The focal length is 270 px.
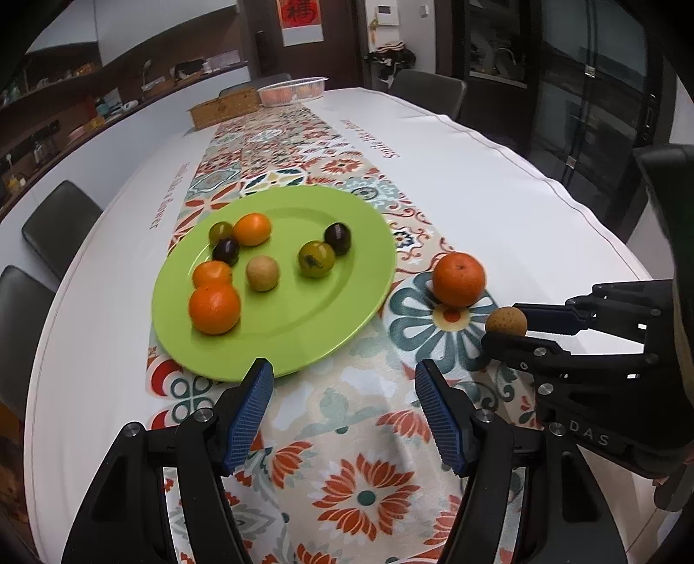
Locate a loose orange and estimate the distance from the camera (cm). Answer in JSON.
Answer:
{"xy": [459, 279], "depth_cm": 17.0}

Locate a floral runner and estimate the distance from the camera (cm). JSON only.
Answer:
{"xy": [304, 143], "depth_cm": 43.3}

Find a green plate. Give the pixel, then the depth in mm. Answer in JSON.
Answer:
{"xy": [330, 347], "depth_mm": 157}

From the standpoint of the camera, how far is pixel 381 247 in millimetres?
208

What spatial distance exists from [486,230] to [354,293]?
0.166 m

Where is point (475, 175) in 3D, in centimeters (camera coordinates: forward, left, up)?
(32.3, -18.9, 17.3)

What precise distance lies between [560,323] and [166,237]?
0.416 meters

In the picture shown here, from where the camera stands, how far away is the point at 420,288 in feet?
0.669

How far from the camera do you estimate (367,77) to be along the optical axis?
67.18 inches

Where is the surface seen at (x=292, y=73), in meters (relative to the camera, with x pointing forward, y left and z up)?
(1.647, 0.436, 1.874)

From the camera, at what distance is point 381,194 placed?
0.295 meters

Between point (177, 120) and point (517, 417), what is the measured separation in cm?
215.5

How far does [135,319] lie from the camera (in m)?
0.210

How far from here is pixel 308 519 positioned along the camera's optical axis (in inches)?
4.33

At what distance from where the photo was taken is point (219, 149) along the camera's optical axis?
501mm

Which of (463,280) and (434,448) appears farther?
(463,280)

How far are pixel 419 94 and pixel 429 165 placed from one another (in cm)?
50.4

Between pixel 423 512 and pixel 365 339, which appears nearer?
pixel 423 512

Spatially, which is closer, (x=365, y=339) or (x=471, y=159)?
(x=365, y=339)

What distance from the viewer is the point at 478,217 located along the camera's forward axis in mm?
259
